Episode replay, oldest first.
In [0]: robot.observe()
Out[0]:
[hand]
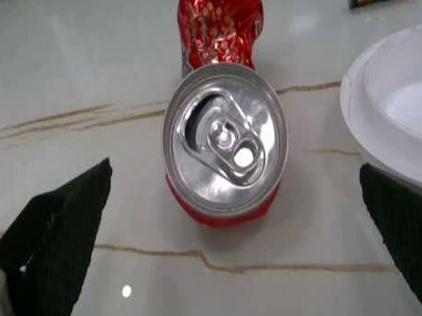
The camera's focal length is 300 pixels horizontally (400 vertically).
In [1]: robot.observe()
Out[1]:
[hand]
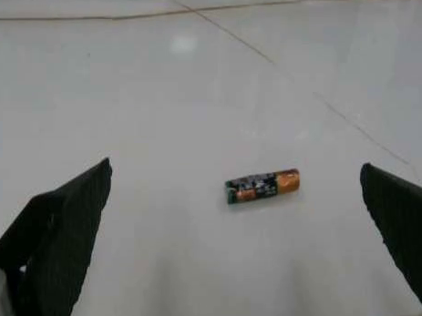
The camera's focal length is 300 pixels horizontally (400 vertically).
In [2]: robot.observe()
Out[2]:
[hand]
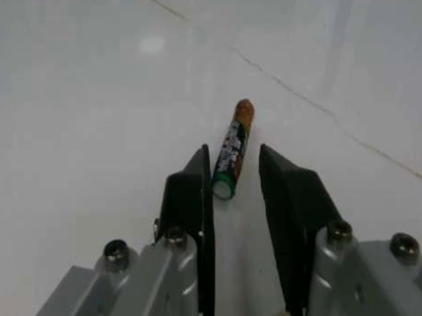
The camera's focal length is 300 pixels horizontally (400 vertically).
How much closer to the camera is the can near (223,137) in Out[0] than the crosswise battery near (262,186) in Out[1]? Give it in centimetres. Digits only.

5.0

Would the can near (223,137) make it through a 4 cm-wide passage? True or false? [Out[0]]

false

